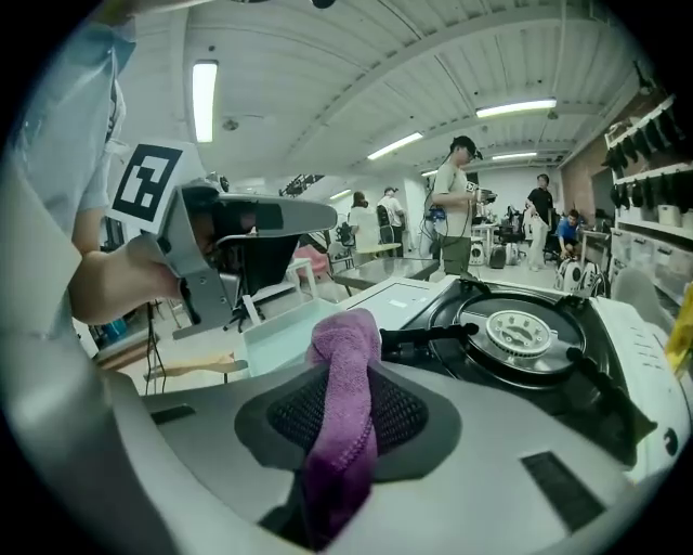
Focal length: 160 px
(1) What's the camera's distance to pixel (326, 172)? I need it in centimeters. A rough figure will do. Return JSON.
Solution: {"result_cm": 407}
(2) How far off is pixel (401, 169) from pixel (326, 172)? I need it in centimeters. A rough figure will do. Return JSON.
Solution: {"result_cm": 234}
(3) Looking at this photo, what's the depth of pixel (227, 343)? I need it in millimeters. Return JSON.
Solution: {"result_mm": 1725}
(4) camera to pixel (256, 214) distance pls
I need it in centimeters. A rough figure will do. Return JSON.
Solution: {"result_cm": 11}
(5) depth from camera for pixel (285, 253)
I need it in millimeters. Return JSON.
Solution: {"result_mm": 152}
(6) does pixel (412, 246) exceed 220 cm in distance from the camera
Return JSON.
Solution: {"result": true}
